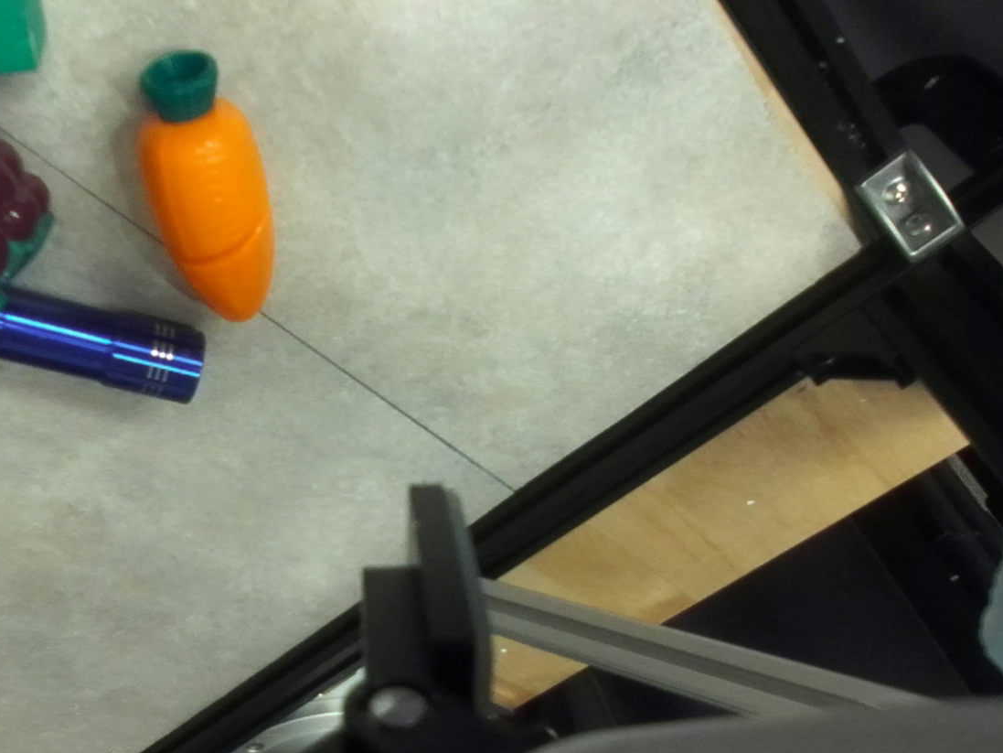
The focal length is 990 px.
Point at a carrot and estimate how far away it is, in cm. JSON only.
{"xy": [203, 173], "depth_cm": 26.6}
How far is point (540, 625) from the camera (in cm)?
38.5
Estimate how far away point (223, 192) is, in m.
0.270
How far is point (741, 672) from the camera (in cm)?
33.2
